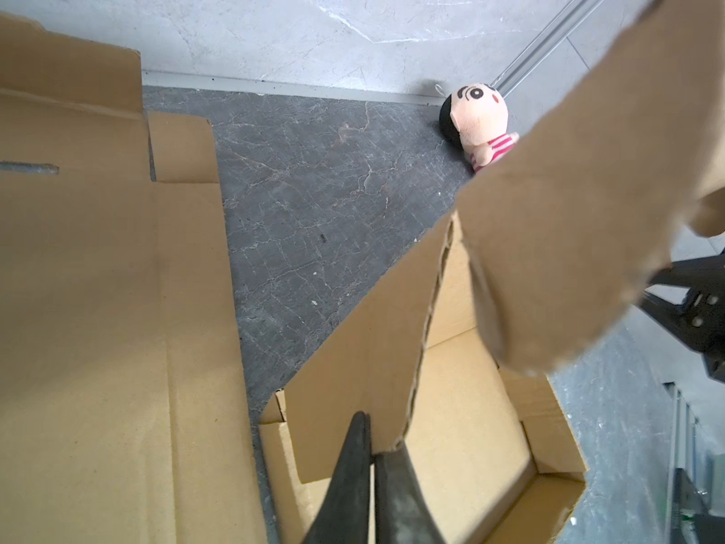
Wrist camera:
Prompt: Are the camera and pixel (403, 416) separated by more than 100 millimeters? (yes/no)
Response: no

Prompt: Are the camera and pixel (33, 284) separated by more than 90 millimeters? (yes/no)
Response: yes

Prompt: Are the camera and pixel (253, 87) separated by more than 480 millimeters? (yes/no)
Response: no

Prompt: Are the camera and pixel (120, 26) separated by more than 500 millimeters? (yes/no)
Response: no

Prompt: Are the camera and pixel (398, 78) separated by more than 200 millimeters? (yes/no)
Response: yes

Prompt: Are the camera and pixel (196, 121) separated by more than 140 millimeters? (yes/no)
Response: yes

